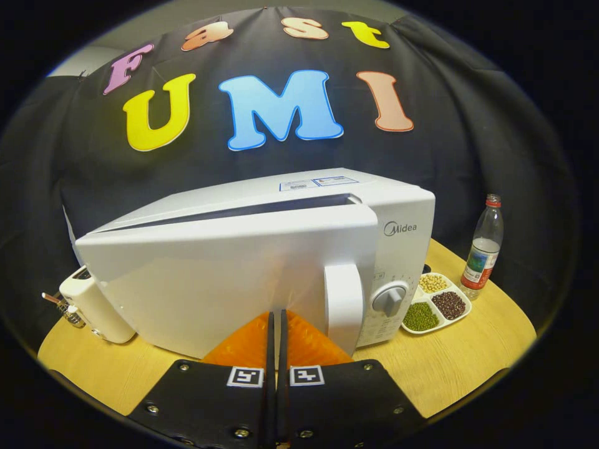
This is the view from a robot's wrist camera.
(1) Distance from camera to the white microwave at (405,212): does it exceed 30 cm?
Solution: No.
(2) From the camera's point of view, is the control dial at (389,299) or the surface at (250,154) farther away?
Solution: surface at (250,154)
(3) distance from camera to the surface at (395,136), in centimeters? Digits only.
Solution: 54.2
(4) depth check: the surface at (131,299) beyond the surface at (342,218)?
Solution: Yes.
